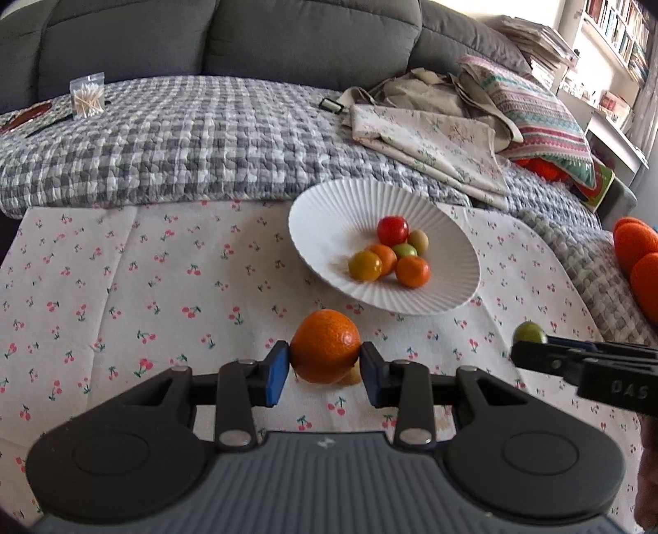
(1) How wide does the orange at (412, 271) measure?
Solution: The orange at (412, 271) has a width of 1.4 inches.
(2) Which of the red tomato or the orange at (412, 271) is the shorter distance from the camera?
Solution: Between the red tomato and the orange at (412, 271), the one closer to the camera is the orange.
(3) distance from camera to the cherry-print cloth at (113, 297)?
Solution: Relative to the camera, the cherry-print cloth at (113, 297) sits at a depth of 9.4 inches.
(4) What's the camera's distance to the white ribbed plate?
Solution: The white ribbed plate has a depth from the camera of 13.8 inches.
